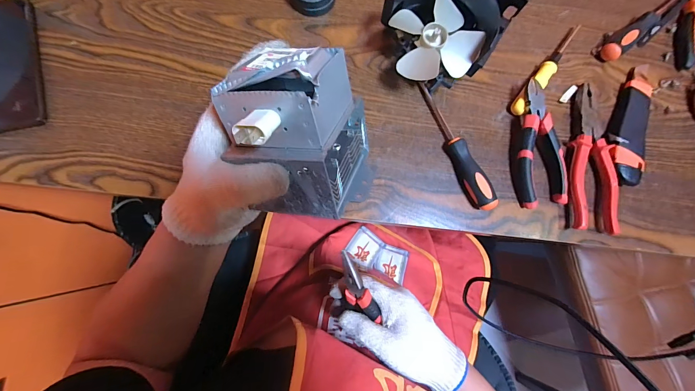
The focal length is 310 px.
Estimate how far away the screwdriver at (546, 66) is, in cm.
41.7
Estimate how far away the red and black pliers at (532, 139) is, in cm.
39.6
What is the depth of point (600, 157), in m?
0.39
